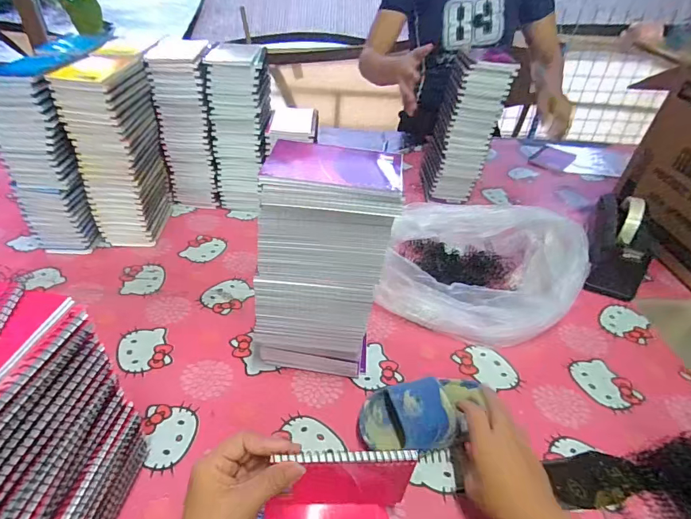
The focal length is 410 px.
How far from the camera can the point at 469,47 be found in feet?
3.861

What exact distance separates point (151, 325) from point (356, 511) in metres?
0.392

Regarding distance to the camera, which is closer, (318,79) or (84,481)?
(84,481)

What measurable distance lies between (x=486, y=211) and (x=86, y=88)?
0.666 metres

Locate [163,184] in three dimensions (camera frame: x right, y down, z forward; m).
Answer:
(-0.364, -0.148, 0.794)

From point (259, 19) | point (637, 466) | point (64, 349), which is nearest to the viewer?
point (64, 349)

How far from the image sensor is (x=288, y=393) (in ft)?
1.701

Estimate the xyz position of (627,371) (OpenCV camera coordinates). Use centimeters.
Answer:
(39.4, 15.9, 60.2)

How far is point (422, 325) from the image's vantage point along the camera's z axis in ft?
2.078

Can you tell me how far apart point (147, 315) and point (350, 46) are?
151.7 cm

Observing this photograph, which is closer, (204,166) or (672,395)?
(672,395)

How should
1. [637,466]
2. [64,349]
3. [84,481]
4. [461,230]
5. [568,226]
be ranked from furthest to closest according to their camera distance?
[461,230] → [568,226] → [637,466] → [84,481] → [64,349]

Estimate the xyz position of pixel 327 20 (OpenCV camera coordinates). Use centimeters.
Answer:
(-7.7, -93.7, 167.8)

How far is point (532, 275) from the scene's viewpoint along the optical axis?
70.8 centimetres

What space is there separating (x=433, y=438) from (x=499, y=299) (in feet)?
0.843

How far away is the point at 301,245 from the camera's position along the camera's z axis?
1.390 feet

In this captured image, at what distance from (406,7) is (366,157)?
103.0cm

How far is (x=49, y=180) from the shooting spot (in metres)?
0.628

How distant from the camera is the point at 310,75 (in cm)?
175.5

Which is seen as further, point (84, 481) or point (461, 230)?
point (461, 230)

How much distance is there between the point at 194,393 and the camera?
504 mm

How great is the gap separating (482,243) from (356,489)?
518mm

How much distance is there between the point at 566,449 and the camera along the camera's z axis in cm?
49.5
